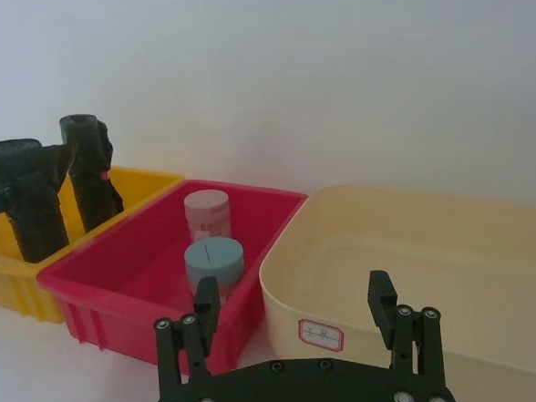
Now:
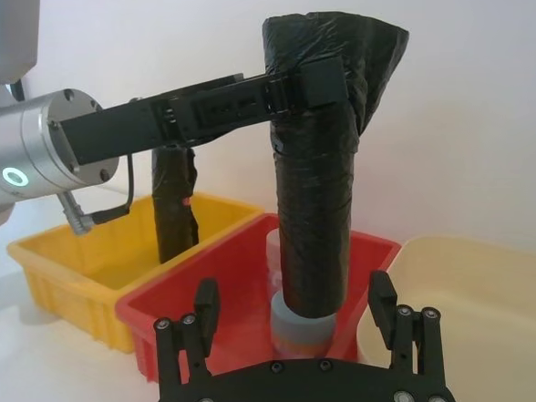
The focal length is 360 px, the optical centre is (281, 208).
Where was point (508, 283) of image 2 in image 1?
[399, 220]
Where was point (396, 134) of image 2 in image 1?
[299, 95]
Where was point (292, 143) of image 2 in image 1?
moved
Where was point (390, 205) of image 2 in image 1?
[301, 162]
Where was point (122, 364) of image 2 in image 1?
[54, 331]
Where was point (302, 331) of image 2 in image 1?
[213, 274]
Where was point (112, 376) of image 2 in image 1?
[45, 343]
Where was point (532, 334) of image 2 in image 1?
[419, 258]
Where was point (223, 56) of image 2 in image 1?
[127, 25]
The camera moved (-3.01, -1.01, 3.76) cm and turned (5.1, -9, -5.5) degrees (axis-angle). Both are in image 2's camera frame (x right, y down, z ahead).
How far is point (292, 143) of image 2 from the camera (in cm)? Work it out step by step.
Match in image 1: it moved, so can't triangulate
Depth ≈ 17.1 cm
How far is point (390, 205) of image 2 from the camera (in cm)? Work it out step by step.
Match in image 1: (301, 162)
Lens distortion: small
Corrected for the turn = (301, 162) rotated by (-5.1, 9, 5.5) degrees = (361, 199)
Shift in x = 361 − 390 = -29 px
Pixels from centre = 361 − 281 = 80 px
Depth = (focal length × move right − pixels from centre × move ahead) ÷ shift = (360 × (-3.01) − 80 × 3.76) ÷ (-29) = (-1083.6 − 300.8) ÷ (-29) = -1384.4 ÷ (-29) = 47.7 cm
